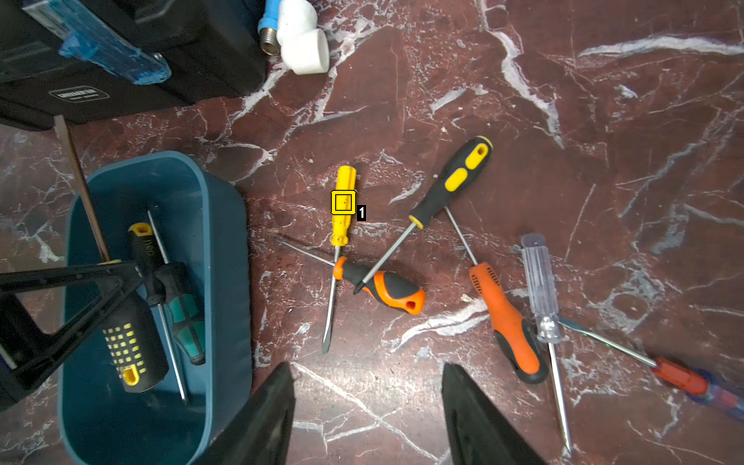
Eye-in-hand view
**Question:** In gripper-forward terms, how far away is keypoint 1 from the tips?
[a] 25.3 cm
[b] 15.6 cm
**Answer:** b

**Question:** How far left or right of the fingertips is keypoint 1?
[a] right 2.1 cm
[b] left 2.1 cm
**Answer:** b

